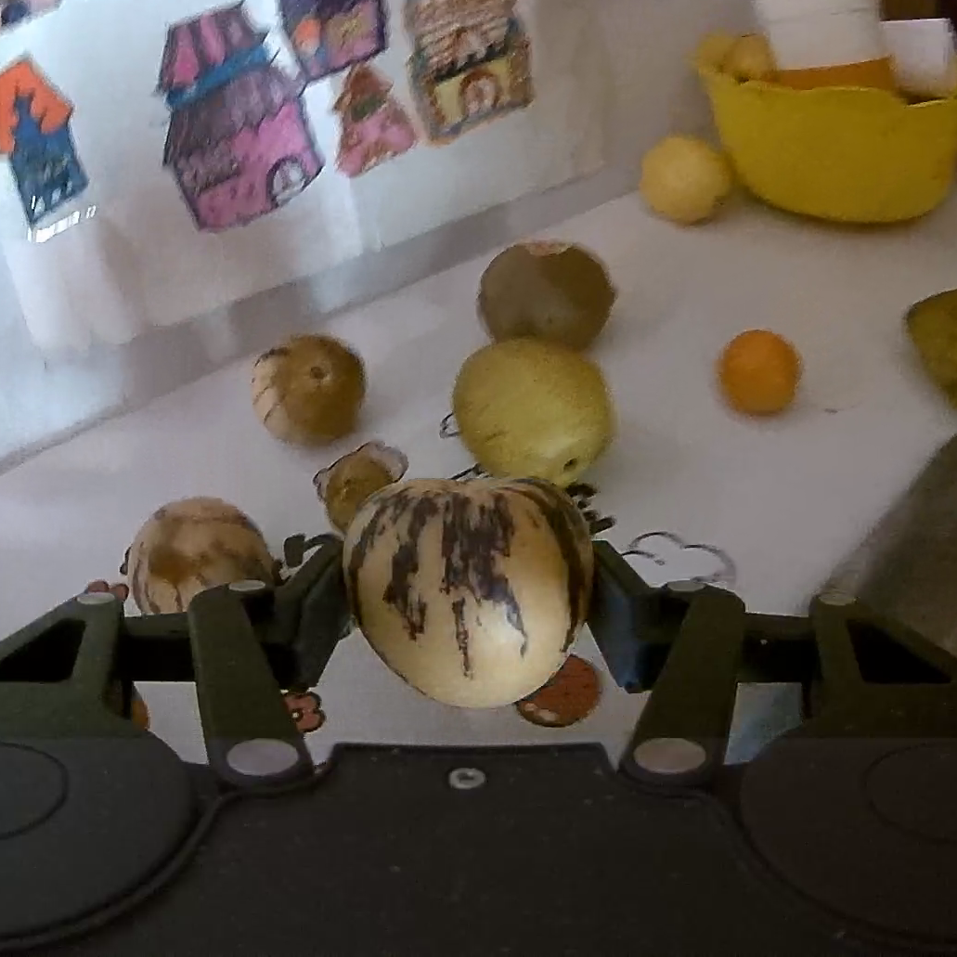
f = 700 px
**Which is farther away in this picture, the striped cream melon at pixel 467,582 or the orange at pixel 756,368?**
the orange

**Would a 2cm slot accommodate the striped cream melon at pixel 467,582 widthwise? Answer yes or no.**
no

